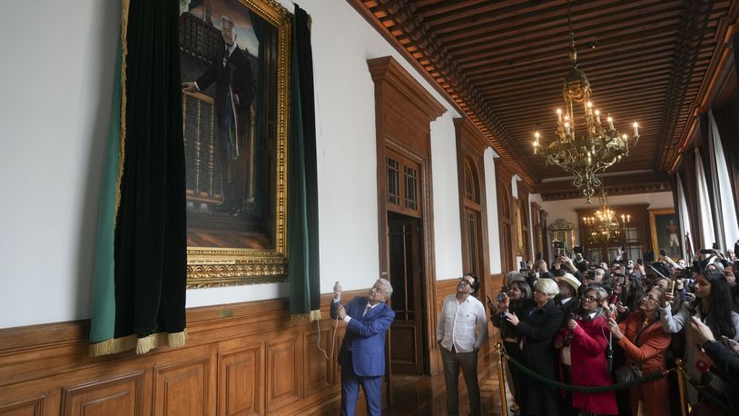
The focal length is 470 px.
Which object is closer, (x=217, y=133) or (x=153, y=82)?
(x=153, y=82)

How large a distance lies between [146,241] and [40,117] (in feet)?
2.84

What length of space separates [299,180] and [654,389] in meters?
3.42

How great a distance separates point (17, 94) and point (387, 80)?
4704 mm

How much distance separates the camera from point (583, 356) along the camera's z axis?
4137mm

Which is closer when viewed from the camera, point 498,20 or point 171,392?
point 171,392

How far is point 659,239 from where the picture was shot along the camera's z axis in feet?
71.7

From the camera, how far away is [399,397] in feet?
20.8

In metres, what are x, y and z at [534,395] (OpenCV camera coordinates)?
(1.55, 1.76, 4.45)

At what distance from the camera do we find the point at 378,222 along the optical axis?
6277 millimetres

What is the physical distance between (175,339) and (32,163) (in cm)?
128

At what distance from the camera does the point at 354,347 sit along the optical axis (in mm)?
4441

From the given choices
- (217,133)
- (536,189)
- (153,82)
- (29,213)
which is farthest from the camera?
(536,189)

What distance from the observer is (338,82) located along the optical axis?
219 inches

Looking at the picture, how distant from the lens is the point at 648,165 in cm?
1738

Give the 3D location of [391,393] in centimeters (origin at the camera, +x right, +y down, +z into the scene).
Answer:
(29, 245, 625)

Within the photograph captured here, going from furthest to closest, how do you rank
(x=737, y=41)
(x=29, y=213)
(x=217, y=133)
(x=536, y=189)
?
(x=536, y=189) → (x=737, y=41) → (x=217, y=133) → (x=29, y=213)

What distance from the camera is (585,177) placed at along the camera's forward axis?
6.41 m

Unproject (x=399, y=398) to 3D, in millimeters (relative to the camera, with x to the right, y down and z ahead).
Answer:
(404, 2525, 6289)

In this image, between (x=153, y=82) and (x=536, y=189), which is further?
(x=536, y=189)

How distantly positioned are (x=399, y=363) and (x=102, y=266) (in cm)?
594

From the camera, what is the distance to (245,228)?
390cm

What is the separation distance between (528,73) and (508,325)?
18.4ft
